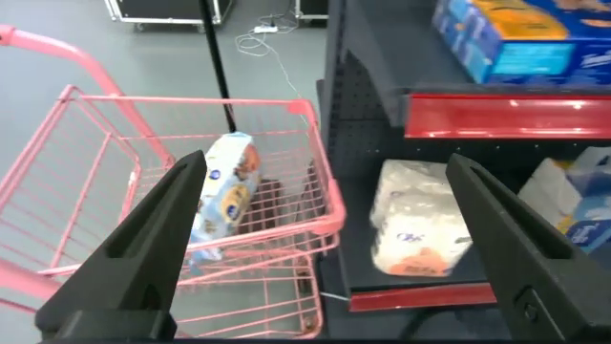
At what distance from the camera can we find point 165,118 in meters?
1.721

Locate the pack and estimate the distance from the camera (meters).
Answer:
[227, 186], 0.542 meters

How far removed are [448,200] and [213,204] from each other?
395mm

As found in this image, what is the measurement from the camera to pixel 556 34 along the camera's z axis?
10.08 inches

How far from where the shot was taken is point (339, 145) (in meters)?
0.713

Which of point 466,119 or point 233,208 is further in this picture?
point 233,208

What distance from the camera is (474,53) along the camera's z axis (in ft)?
0.975

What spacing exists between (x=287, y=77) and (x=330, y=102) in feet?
4.800

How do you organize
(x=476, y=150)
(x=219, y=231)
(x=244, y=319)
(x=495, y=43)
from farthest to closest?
(x=244, y=319)
(x=476, y=150)
(x=219, y=231)
(x=495, y=43)

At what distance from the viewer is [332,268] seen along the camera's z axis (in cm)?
100.1

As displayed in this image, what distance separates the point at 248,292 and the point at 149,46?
6.464 feet

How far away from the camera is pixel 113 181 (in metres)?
1.447

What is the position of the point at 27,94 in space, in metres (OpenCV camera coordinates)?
(-1.631, -0.494, 1.847)

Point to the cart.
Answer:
(285, 225)

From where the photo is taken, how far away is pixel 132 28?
236.2 cm

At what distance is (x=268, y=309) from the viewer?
3.256ft

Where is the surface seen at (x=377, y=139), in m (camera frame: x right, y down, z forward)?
(0.164, -0.084, 0.704)

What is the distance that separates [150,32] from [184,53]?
0.423 metres
